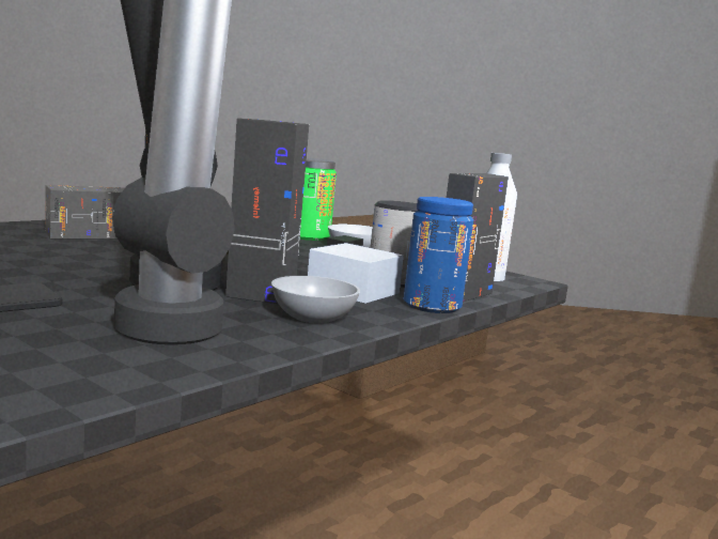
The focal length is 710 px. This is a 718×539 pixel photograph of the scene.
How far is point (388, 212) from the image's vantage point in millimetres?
949

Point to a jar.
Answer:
(438, 255)

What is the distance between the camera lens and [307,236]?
4.130 feet

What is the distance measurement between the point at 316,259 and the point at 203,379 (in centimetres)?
34.8

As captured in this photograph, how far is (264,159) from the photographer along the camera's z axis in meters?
0.789

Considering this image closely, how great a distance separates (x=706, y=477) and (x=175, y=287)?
1.984 metres

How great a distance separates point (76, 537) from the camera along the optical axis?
1.488 meters

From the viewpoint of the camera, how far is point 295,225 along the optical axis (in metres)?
0.835

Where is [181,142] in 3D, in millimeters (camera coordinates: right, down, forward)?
(-160, -114, 626)

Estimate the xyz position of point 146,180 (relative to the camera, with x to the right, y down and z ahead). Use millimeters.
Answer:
(-196, -83, 643)

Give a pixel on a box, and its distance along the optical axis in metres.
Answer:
(359, 268), 0.861 metres

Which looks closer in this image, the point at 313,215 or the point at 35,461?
the point at 35,461

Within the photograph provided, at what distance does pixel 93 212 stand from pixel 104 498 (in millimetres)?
871

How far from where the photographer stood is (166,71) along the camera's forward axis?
620 millimetres

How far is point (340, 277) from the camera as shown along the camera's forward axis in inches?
34.58

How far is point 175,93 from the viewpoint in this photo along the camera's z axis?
619mm

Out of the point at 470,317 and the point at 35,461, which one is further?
the point at 470,317

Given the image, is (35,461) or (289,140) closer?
(35,461)

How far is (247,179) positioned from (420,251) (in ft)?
0.722
